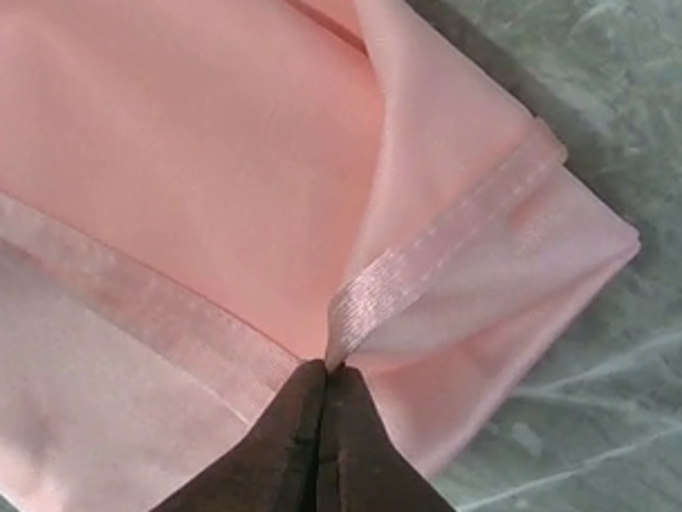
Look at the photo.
Point column 595, row 398 and point column 75, row 441: which is further from the camera?

Point column 75, row 441

Check whether the distance from the camera to point column 61, row 290 is below 8 cm.

No

Is point column 530, row 140 or point column 292, row 293 the nearer one?

Point column 530, row 140

Estimate how far point column 75, row 441 lies from point column 465, row 279 in the physical scene. No need to be exact.

~12 cm

Estimate the distance between the camera and point column 465, row 279. No need to be exact.

~15 cm

Let me know the depth of point column 564, row 30. No need to be exact.

~16 cm

